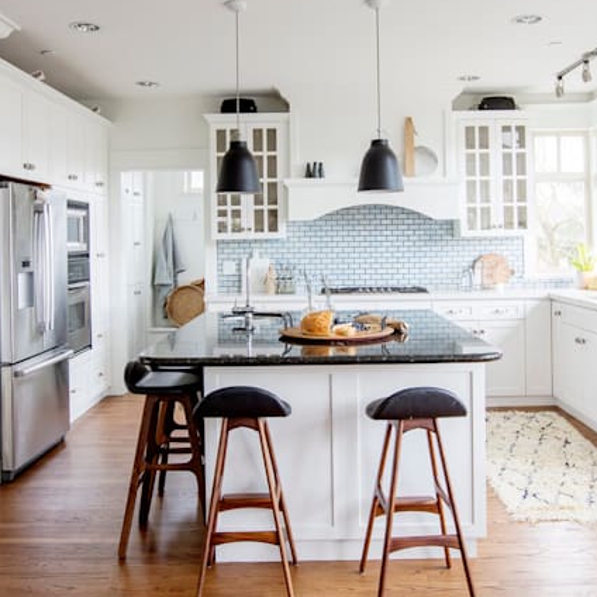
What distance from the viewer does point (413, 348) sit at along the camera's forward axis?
9.32 feet

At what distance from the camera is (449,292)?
19.1 feet

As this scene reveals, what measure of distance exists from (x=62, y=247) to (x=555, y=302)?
3.75 m

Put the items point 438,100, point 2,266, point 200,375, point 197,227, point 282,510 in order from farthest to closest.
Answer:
point 197,227 → point 438,100 → point 2,266 → point 200,375 → point 282,510

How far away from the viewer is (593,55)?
4.67 metres

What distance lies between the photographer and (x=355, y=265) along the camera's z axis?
6.18 metres

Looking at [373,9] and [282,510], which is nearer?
[282,510]

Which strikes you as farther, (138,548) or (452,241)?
(452,241)

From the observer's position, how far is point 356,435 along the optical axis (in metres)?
2.89

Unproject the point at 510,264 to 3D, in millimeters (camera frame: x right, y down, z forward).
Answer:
(1893, -309, 6167)

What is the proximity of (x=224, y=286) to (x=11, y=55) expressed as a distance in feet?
8.10

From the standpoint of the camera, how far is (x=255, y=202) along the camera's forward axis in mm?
5968

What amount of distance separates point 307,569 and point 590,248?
4.54 m

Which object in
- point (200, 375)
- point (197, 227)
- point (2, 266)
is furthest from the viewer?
point (197, 227)

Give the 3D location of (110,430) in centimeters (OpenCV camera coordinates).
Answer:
(-138, 96, 519)

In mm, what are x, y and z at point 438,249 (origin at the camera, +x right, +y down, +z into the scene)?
(1250, -435, 6165)

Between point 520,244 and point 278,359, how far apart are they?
4.11 m

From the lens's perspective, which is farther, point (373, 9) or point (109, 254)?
point (109, 254)

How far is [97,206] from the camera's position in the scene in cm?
600

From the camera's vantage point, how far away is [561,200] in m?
6.34

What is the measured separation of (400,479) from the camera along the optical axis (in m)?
2.91

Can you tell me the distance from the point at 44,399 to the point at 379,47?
3178 mm

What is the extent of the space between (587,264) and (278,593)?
445cm
